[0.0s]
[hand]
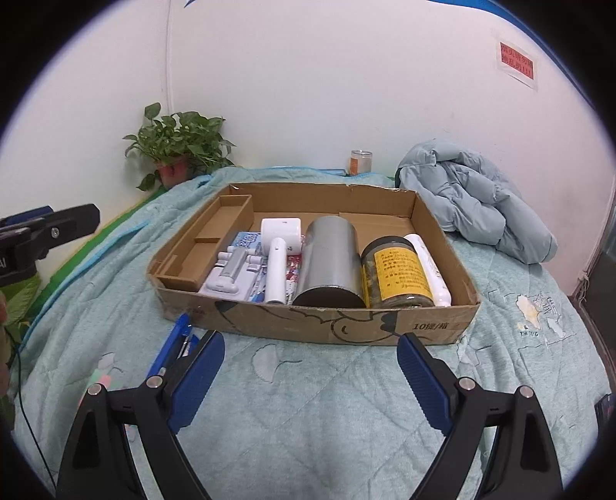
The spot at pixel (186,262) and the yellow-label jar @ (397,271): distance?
About 0.308 m.
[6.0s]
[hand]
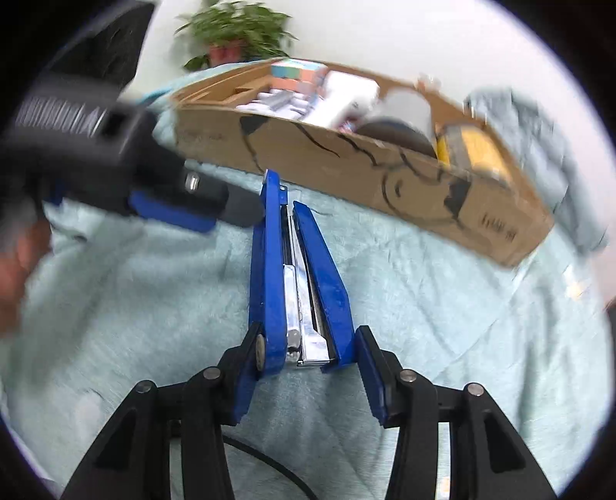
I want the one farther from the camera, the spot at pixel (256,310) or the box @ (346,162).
The box @ (346,162).
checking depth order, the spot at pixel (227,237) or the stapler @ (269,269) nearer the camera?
The stapler @ (269,269).
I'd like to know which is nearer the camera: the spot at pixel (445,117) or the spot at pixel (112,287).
The spot at pixel (112,287).
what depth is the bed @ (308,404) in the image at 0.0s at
About 0.216 m.
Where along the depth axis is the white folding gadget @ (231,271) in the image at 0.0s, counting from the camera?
About 0.313 m.
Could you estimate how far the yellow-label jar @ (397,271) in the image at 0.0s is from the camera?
About 0.248 m.
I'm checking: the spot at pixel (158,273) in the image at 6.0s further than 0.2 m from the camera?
No.
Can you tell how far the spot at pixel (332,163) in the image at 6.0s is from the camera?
About 0.167 m.
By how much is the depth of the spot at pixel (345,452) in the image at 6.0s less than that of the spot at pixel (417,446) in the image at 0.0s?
0.065 m.
